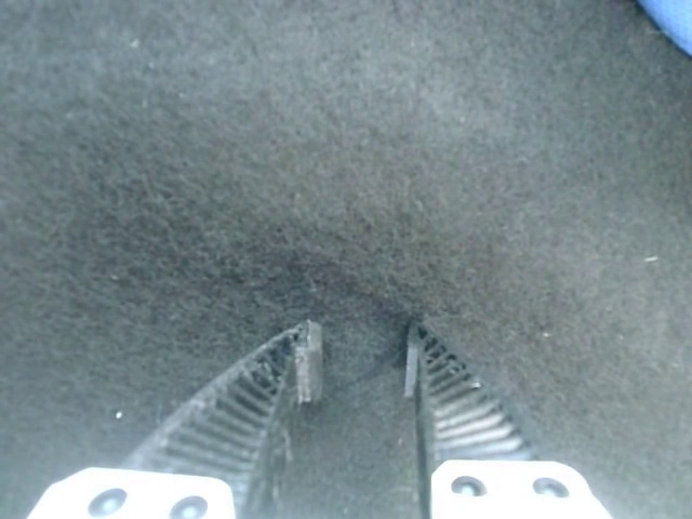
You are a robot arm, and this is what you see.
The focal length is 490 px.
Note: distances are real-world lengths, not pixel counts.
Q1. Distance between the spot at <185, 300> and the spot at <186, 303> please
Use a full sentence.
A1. The actual distance between the spot at <185, 300> and the spot at <186, 303> is close to 0.1 centimeters.

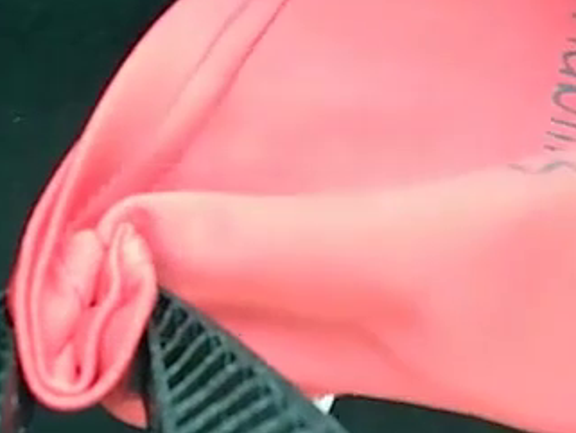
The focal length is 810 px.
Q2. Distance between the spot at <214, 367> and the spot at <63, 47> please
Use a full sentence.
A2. The actual distance between the spot at <214, 367> and the spot at <63, 47> is close to 16.3 centimeters.

